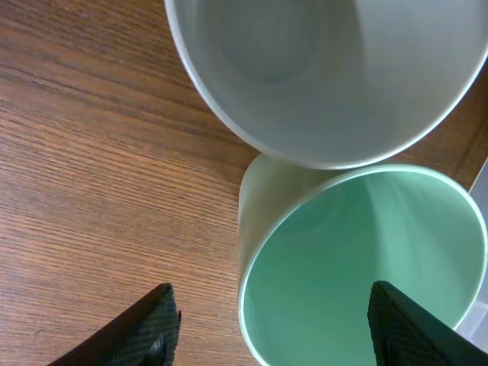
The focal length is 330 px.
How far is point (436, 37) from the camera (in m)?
0.091
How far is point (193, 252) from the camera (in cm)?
17.3
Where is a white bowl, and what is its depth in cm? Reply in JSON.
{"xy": [331, 75], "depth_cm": 15.5}
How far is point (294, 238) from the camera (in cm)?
17.4
